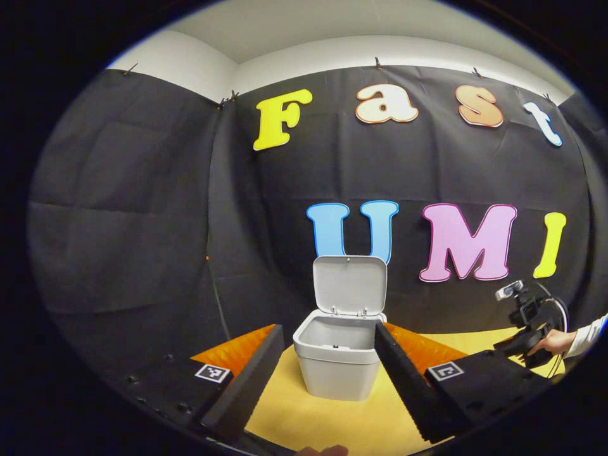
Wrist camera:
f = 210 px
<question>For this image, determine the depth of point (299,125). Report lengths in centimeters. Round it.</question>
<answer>75 centimeters</answer>
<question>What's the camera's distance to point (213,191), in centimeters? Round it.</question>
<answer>84 centimeters</answer>
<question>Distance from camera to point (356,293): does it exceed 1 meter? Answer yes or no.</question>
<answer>no</answer>
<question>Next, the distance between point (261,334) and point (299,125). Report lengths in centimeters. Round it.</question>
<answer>85 centimeters</answer>
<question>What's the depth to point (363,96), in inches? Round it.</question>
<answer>25 inches</answer>
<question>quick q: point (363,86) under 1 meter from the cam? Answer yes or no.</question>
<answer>yes</answer>
